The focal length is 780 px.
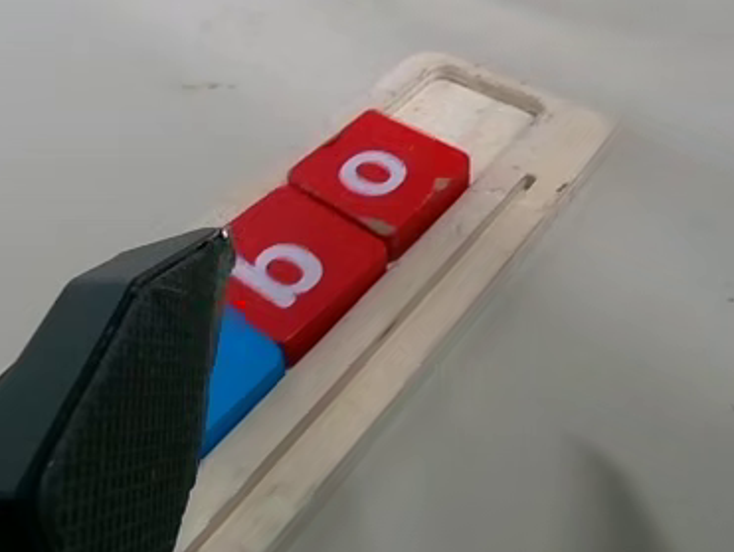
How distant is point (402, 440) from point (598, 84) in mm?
125

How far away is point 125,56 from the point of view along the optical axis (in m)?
0.230

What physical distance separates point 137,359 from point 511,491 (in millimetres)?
83

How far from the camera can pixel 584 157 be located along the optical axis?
0.190 meters

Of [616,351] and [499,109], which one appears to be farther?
[499,109]

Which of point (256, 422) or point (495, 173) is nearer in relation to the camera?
point (256, 422)

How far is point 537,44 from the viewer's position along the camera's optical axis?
227mm

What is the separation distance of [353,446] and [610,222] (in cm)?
8.2

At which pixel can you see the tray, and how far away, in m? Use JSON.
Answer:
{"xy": [456, 246], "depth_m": 0.173}

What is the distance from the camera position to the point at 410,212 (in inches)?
6.69

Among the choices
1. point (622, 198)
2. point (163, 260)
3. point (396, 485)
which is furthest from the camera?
point (622, 198)

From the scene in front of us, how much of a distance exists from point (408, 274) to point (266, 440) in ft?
0.155

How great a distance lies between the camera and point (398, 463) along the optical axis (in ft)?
0.462

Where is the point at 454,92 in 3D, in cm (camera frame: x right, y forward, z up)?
(2.4, 21.1, 5.1)

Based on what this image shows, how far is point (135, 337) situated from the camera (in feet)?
0.247

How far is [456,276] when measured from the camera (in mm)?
167

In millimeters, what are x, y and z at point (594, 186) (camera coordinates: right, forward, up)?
(56, 187, 22)

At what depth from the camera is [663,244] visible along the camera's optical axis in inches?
6.78
